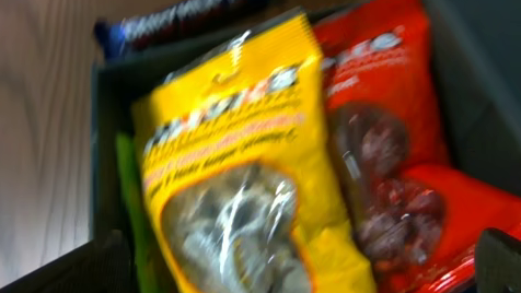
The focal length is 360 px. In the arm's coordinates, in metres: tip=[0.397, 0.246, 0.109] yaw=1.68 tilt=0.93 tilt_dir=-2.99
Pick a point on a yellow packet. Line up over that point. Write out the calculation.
Yellow packet: at (269, 267)
Where the gripper would land: (303, 277)
Offset right in the picture ≈ -0.014 m
Offset up in the picture ≈ 0.004 m
Picture right, in the arm's axes = (cos(yaw), sin(yaw)) = (cos(1.68), sin(1.68)) = (-0.109, 0.994)
Picture up, in the arm's axes = (-sin(yaw), cos(yaw)) = (-0.994, -0.109)
Move = offset right · picture right + offset up · picture up = -0.014 · (-0.109, 0.994) + 0.004 · (-0.994, -0.109) = (-0.002, -0.014) m
New position = tip + move = (0.397, 0.246) + (-0.002, -0.014) = (0.395, 0.232) m
Length of the move = √((-0.002)² + (-0.014)²) = 0.014 m
Lined up before moving (within 0.02 m)? 0.014 < 0.02, so yes
